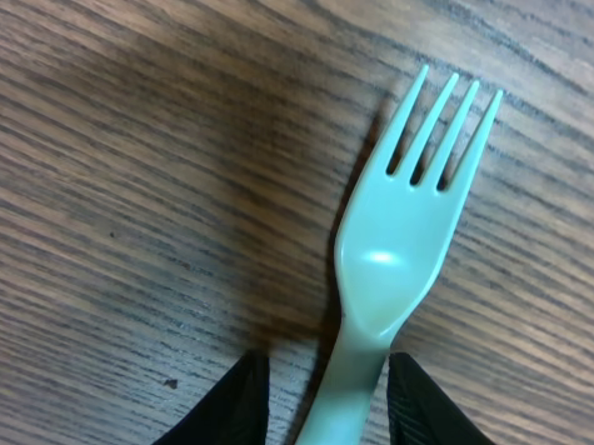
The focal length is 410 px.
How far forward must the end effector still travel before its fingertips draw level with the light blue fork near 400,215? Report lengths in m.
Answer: 0.015 m
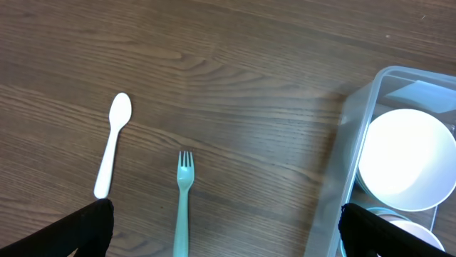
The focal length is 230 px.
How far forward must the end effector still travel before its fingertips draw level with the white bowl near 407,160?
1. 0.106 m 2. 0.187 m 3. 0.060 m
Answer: 2
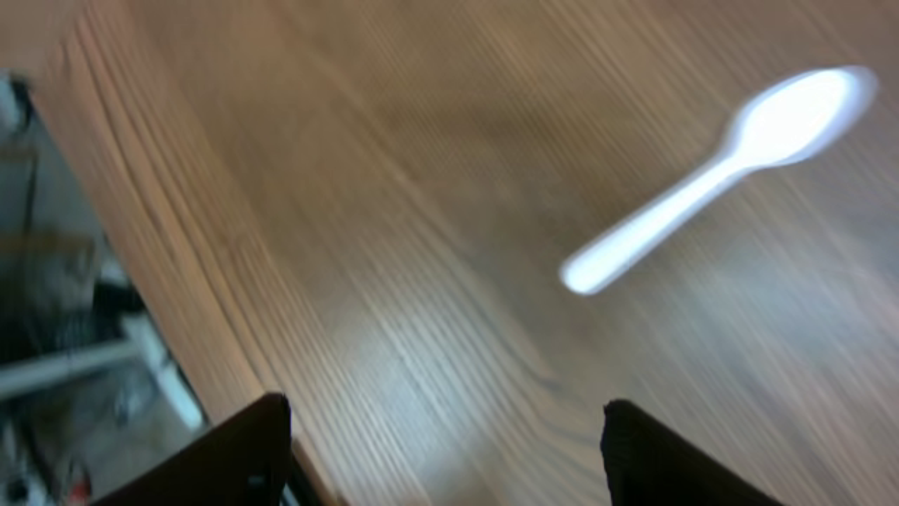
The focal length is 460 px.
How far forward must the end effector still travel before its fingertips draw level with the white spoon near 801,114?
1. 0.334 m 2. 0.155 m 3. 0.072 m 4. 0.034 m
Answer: 2
